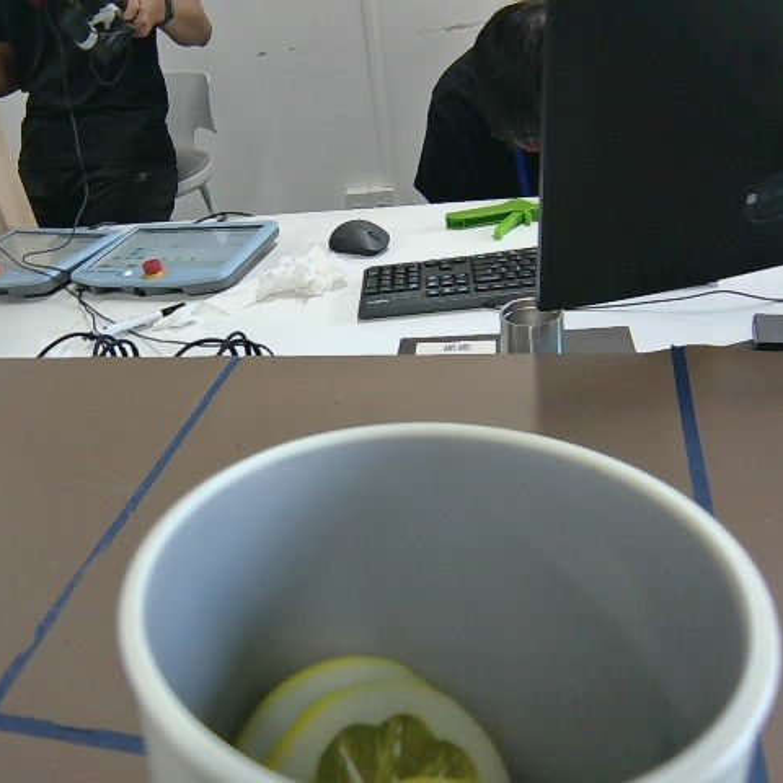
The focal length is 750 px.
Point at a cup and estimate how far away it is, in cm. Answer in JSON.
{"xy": [560, 591], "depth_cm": 12.6}
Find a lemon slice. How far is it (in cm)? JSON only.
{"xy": [292, 697], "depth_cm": 12.9}
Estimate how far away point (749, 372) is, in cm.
58.8
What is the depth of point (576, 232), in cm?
61.9
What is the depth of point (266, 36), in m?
2.410
